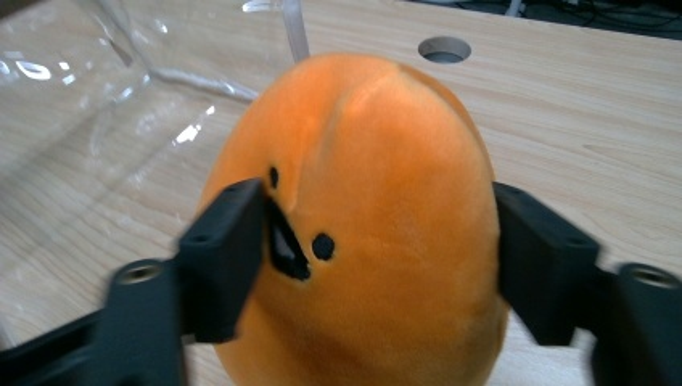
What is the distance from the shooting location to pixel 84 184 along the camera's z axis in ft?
0.864

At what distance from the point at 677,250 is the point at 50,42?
60.5 cm

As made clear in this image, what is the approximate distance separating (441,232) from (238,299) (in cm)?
4.6

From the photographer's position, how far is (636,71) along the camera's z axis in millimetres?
295

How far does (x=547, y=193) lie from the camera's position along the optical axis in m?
0.226

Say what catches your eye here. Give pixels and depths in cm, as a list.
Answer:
- orange plush toy (362, 217): 7.8 cm

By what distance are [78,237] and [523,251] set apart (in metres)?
0.268

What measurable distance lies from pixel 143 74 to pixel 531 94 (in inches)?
13.99

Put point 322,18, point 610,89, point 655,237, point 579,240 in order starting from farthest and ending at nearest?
point 322,18
point 610,89
point 655,237
point 579,240

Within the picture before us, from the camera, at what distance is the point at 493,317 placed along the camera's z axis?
0.272 feet

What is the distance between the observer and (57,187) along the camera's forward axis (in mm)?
263

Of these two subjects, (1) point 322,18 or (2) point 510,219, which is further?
(1) point 322,18

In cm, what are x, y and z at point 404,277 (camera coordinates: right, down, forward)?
(1.4, 1.9, 7.7)

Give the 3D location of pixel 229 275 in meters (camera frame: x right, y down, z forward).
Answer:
(-0.022, 0.017, 0.069)

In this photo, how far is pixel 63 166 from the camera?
0.277 meters

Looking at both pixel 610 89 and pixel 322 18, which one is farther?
pixel 322 18

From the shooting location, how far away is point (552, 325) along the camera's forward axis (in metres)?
0.069

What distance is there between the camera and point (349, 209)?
0.079m
